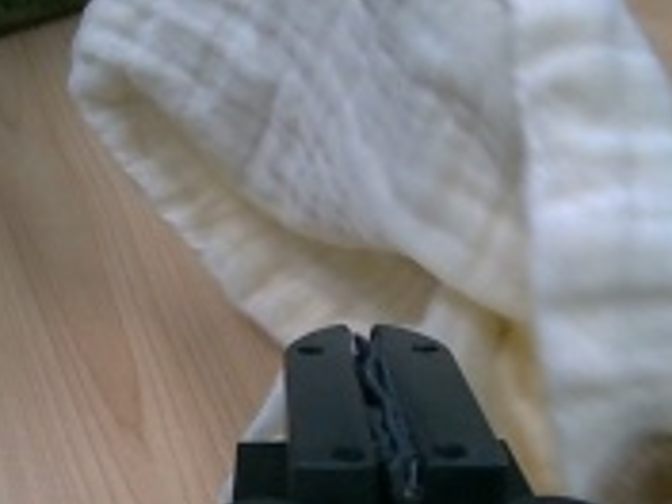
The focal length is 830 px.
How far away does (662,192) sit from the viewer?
0.343 feet

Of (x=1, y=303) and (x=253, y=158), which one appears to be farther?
(x=1, y=303)

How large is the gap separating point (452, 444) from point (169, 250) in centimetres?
17.8

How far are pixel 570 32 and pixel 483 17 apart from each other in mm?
15

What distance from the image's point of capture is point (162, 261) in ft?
0.79

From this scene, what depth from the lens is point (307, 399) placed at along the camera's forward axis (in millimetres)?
89

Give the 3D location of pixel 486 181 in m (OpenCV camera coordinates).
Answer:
(0.022, -0.010, 0.123)

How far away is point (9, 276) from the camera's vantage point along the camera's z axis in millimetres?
240

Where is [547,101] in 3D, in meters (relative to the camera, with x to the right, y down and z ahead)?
(0.027, -0.019, 0.110)

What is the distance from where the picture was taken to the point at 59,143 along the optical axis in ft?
0.93

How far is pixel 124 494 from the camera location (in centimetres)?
18.7

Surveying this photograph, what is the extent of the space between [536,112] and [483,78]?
1.3 centimetres

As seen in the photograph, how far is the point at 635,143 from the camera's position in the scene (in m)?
0.11

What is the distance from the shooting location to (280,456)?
0.278ft

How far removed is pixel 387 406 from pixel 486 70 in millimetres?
54

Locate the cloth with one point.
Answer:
(322, 51)

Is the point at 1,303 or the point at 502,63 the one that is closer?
the point at 502,63

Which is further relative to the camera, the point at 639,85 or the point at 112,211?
the point at 112,211
